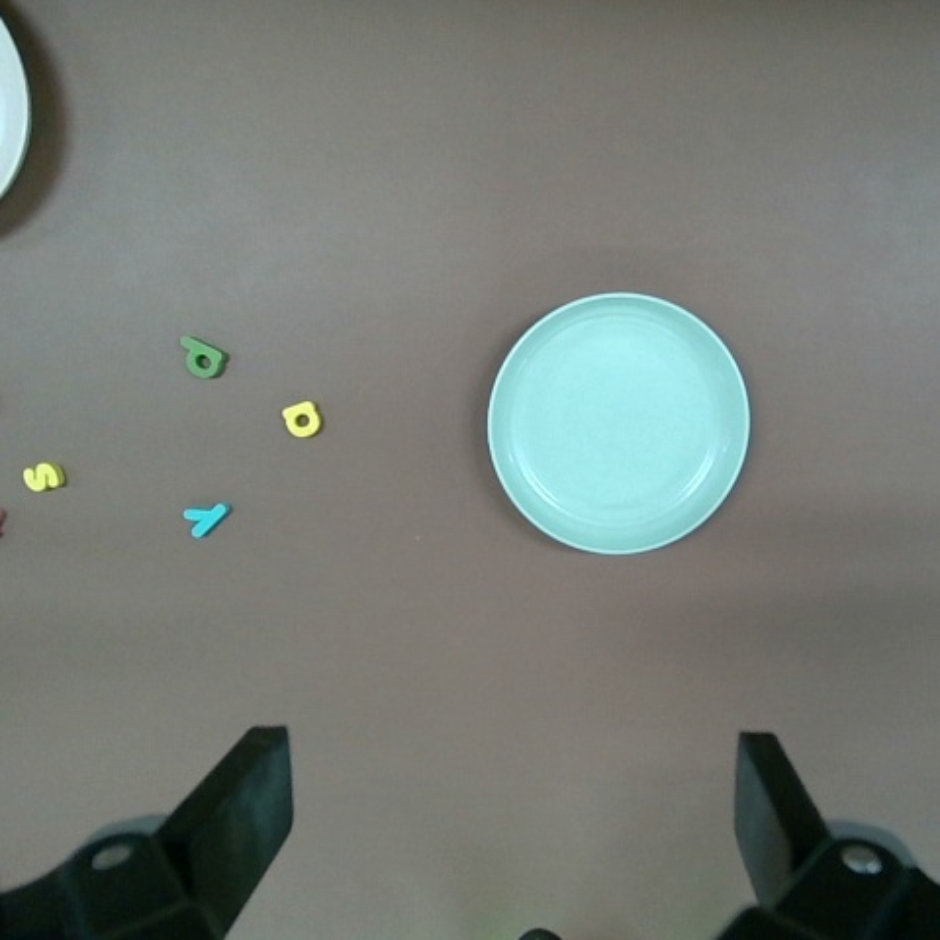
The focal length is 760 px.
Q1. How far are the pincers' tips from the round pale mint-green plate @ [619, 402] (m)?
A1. 0.443 m

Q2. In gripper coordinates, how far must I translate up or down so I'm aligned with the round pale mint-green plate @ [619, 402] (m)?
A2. 0.065 m up

